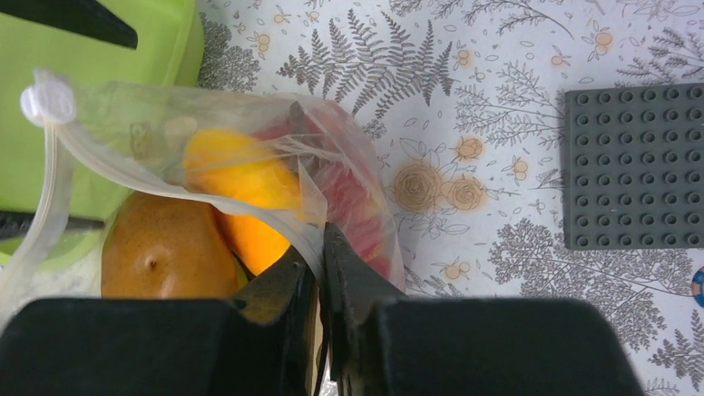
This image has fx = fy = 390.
**Question:** How much lateral travel brings the tool tip in line with the yellow fruit at pixel column 168, row 257, in cm?
**Answer:** It's 6.5 cm left.

**Question:** Depth to the yellow fruit at pixel column 168, row 257, please. (in cm)
**Answer:** The camera is 16.5 cm from the yellow fruit at pixel column 168, row 257.

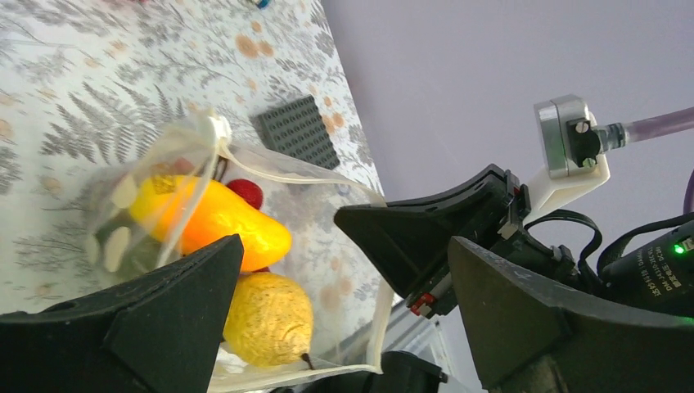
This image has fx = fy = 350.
**Question:** How much lateral travel brings the tool tip in line with the knobbly yellow fruit at pixel column 268, row 327, in cm?
**Answer:** It's 5.4 cm left.

**Question:** Depth to the knobbly yellow fruit at pixel column 268, row 327, please. (in cm)
**Answer:** The camera is 24.7 cm from the knobbly yellow fruit at pixel column 268, row 327.

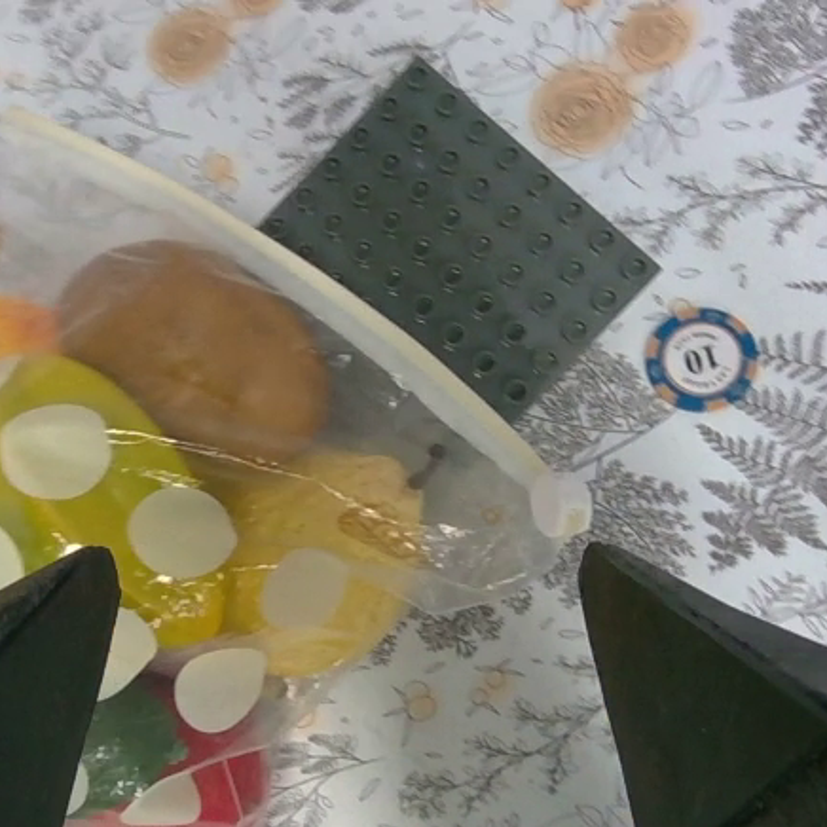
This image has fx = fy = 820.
**Question:** How much lateral travel brings the tool tip in line with the bag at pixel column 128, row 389, in cm?
**Answer:** It's 6.1 cm left.

**Question:** Depth to the bag, please. (in cm)
**Answer:** The camera is 22.6 cm from the bag.

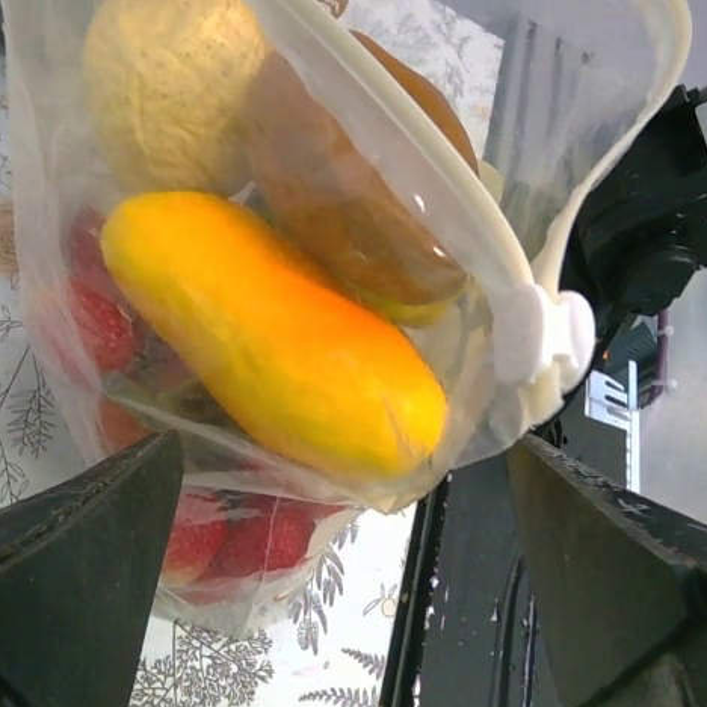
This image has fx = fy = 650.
**Question:** How much lateral travel brings the tool tip in line with the bag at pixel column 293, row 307, in cm?
**Answer:** It's 1.3 cm left.

**Question:** Depth to the bag, please. (in cm)
**Answer:** The camera is 16.8 cm from the bag.

